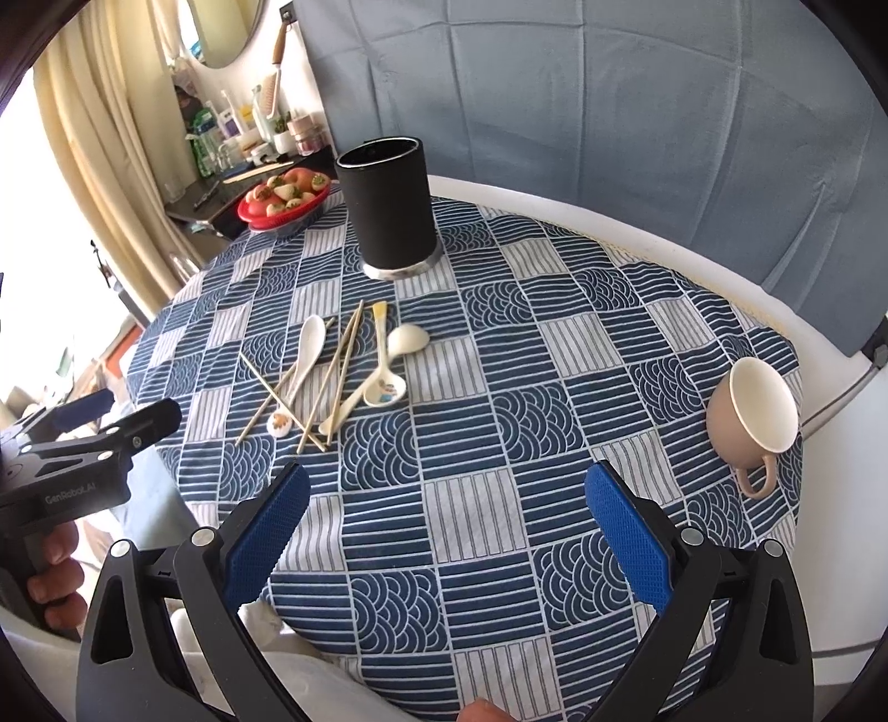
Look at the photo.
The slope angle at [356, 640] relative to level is 0 deg.
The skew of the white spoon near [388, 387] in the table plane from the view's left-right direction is 87 deg.
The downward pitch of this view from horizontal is 54 deg.
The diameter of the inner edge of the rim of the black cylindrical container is 9.6 centimetres.
